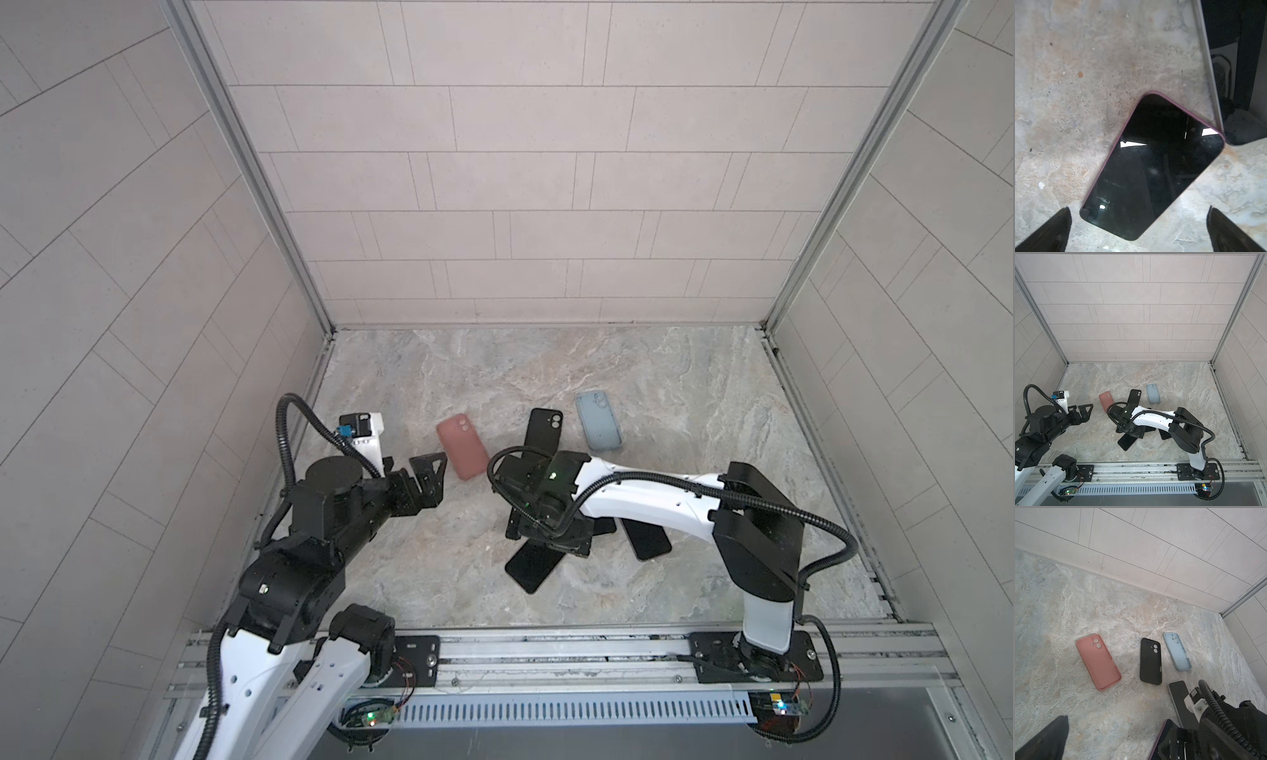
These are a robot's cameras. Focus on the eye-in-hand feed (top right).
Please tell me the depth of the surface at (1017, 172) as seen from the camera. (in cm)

13.7 centimeters

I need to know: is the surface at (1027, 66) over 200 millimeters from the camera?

no

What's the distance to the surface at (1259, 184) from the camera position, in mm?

125 millimeters

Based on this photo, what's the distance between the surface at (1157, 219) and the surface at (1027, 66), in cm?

17.3 centimeters

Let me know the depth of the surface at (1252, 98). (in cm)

9.4 centimeters

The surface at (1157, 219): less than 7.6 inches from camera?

yes

